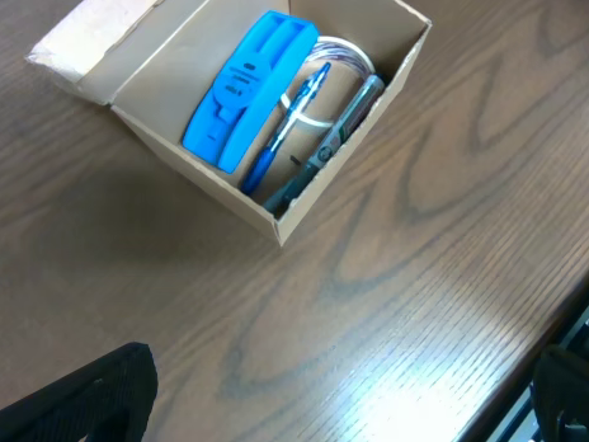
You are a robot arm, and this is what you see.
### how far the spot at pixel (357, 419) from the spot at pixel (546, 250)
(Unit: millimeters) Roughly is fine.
224 mm

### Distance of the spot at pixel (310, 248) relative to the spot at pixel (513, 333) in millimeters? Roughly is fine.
191 mm

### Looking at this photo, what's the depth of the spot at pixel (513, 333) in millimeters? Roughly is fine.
337 mm

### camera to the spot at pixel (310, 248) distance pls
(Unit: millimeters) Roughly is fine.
360 mm

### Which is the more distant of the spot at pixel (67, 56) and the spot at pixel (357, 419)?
The spot at pixel (67, 56)

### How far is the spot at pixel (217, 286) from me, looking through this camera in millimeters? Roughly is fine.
355 mm

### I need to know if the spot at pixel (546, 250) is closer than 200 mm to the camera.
No

